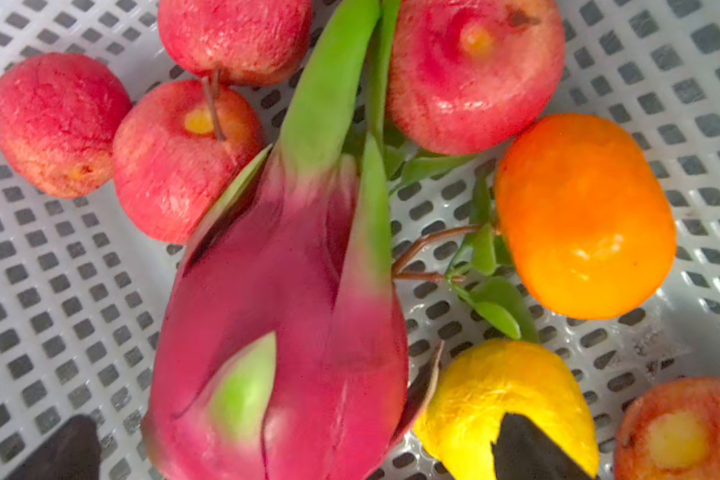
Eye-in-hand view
> Suppose the small leafy orange @ (x=581, y=198) is dragged straight away from the pink dragon fruit @ (x=282, y=408). Which way does it move in the camera's view, left or right?
right
> Does dragging the yellow fruit @ (x=507, y=376) rightward take it away from the middle of the image?
yes
> If the image is cropped to the columns between its left edge and the small leafy orange @ (x=581, y=198)'s center, is the pink dragon fruit @ (x=282, y=408)'s center inside the crop?
yes
> Measuring distance in pixels from the image's bottom edge, which of the yellow fruit @ (x=507, y=376) or the small leafy orange @ (x=581, y=198) is closer?
the yellow fruit
> If the photo is revealed on screen with an upward wipe, which of the pink dragon fruit @ (x=282, y=408) or the small leafy orange @ (x=581, y=198) shows up first?
the pink dragon fruit
